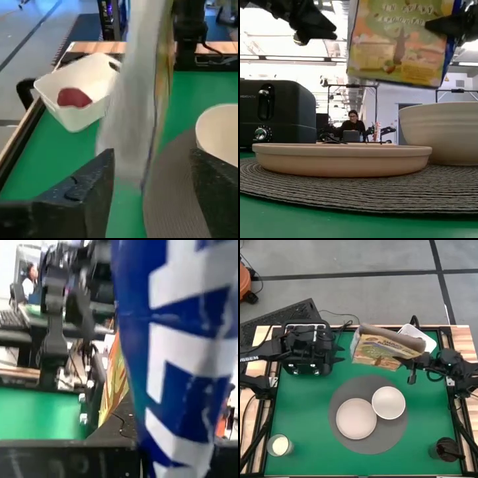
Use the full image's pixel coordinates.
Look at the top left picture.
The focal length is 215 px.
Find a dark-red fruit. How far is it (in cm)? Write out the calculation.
Location: (73, 98)
Edges: (58, 95), (91, 99)
Span in the image = √((91 - 58)² + (99 - 95)²) = 33 px
True span ≈ 7.3 cm
Depth = focal length · true span / span in the image = 215 · 7.3 / 33 = 47.6 cm
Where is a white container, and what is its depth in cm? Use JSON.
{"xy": [92, 79], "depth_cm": 57.6}
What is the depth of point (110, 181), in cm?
9.2
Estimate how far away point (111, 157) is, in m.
0.095
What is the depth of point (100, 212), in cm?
7.7
